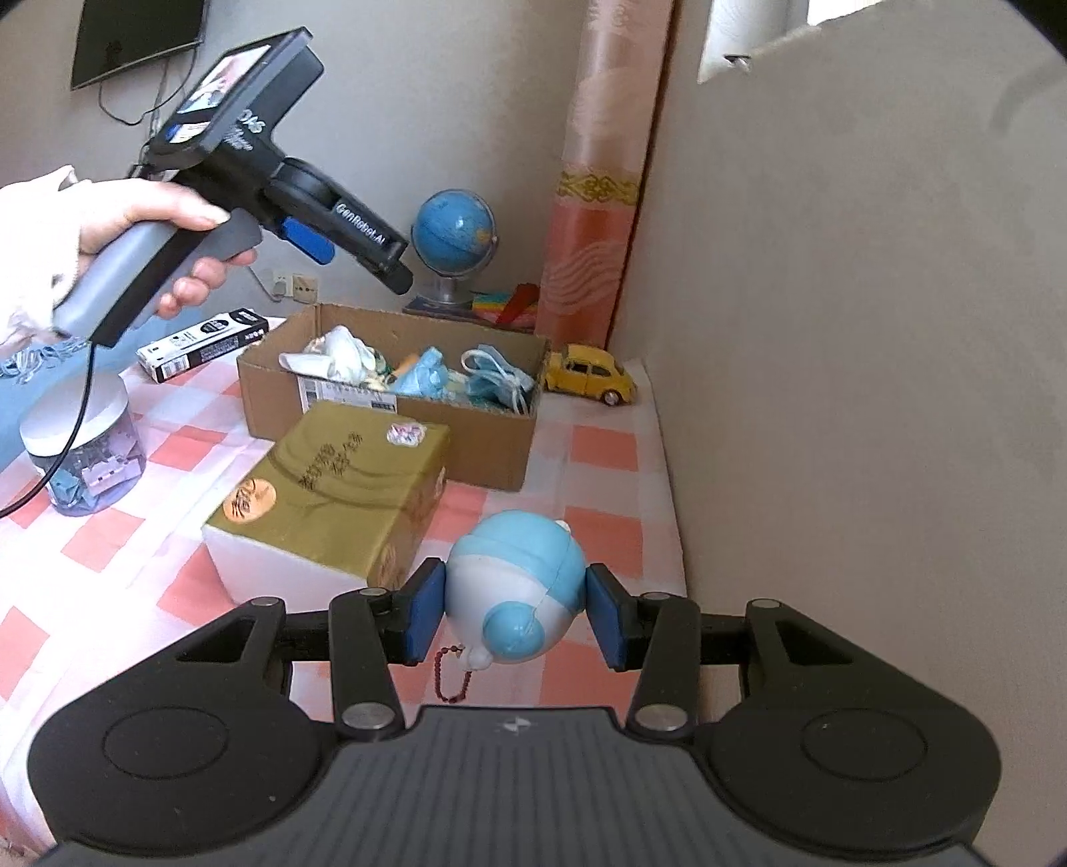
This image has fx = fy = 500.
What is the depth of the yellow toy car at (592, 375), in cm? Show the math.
True size ≈ 5.0 cm
Edges: (587, 396), (599, 348)
Size in pixels = √((599 - 587)² + (396 - 348)²) = 49 px
Depth = focal length × true size / size in pixels = 500 × 5.0 / 49 = 51.0 cm
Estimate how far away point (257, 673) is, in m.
0.060
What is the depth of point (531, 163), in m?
1.114
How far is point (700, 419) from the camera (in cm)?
35.4
